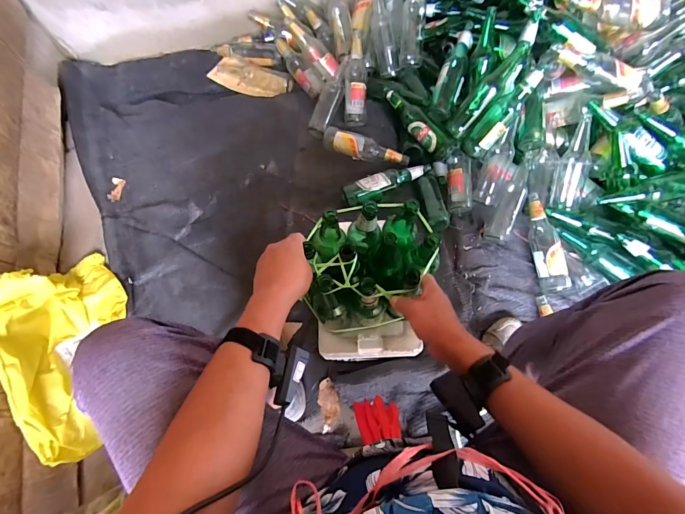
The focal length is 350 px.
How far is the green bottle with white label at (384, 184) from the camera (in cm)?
97.9
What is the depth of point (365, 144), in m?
0.999
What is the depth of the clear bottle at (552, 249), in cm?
92.6
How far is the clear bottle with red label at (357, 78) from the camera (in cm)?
105.9
